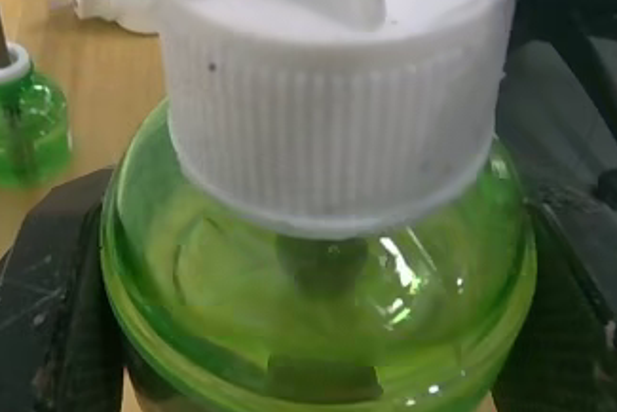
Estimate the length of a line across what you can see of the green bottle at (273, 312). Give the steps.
Real size ~ 3.8 cm
Endpoints: (109, 293), (512, 341)
Apparent size = sqrt((512 - 109)**2 + (341 - 293)**2) = 406 px
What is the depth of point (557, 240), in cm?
7.1
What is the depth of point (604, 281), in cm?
6.5
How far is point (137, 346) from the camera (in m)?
0.07
